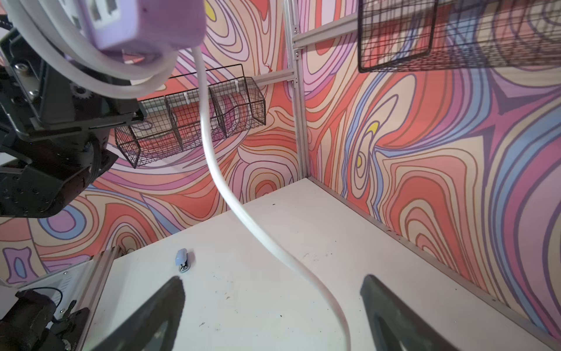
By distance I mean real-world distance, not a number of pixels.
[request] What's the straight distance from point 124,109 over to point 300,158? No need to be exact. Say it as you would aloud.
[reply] Sixty-seven centimetres
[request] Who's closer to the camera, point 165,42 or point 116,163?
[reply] Point 165,42
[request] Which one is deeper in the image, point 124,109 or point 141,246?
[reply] Point 141,246
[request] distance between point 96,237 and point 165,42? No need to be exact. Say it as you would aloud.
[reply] Seventy-six centimetres
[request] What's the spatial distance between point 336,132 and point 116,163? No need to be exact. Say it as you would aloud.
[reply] Sixty-seven centimetres
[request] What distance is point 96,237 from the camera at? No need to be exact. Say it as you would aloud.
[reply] Sixty-one centimetres
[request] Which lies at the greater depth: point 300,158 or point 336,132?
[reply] Point 300,158
